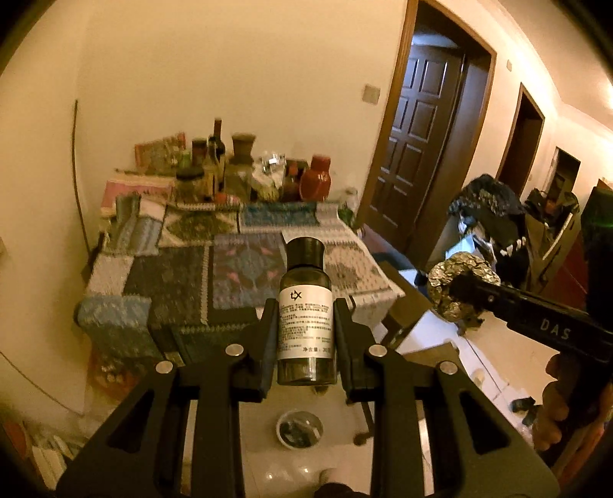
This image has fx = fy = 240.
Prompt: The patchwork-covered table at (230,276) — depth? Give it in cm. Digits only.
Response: 51.0

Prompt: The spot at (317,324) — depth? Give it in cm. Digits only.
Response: 9.9

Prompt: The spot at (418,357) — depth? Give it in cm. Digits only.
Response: 71.0

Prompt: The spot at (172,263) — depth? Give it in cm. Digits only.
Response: 50.0

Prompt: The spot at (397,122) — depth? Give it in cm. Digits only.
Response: 181.7

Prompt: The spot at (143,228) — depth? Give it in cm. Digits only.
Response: 54.8

